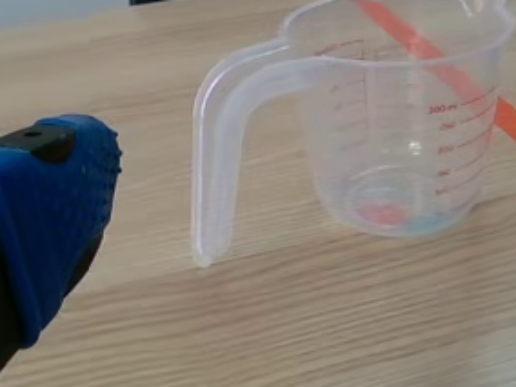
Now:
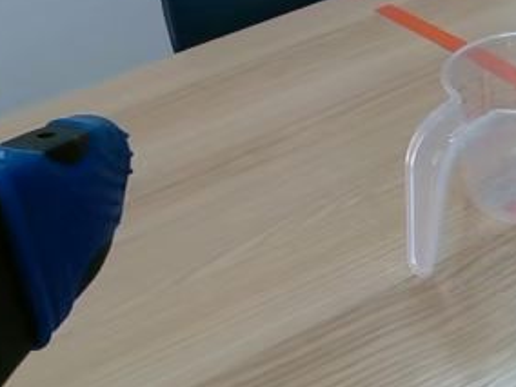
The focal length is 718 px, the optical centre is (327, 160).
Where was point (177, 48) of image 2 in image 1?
[133, 0]
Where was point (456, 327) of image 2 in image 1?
[214, 339]
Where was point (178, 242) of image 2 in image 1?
out of view
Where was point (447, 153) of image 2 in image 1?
[244, 101]
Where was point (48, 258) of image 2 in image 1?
on the gripper
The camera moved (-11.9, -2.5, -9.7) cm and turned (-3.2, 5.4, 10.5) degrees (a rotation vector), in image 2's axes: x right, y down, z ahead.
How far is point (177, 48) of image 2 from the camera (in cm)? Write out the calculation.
In image 1: (133, 0)
Lens distortion: small
With the camera's turn undone = (133, 0) rotated by (3.2, -5.4, -10.5) degrees = (24, -2)
Disparity in x = 24 - 177 = -153 px
Pixels from centre = 24 - 327 = -303 px
Depth = (focal length · move right - pixels from centre · move ahead) / disparity = (718 · (-11.9) - (-303) · (-9.7)) / (-153) = (-8544.2 - 2939.1) / (-153) = -11483.3 / (-153) = 75.1 cm
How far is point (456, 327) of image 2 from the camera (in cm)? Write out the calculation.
In image 1: (214, 339)
Lens distortion: small
With the camera's turn undone = (214, 339) rotated by (3.2, -5.4, -10.5) degrees = (177, 324)
Disparity in x = 177 - 456 = -279 px
Pixels from centre = 177 - 327 = -150 px
Depth = (focal length · move right - pixels from centre · move ahead) / disparity = (718 · (-11.9) - (-150) · (-9.7)) / (-279) = (-8544.2 - 1455) / (-279) = -9999.2 / (-279) = 35.8 cm
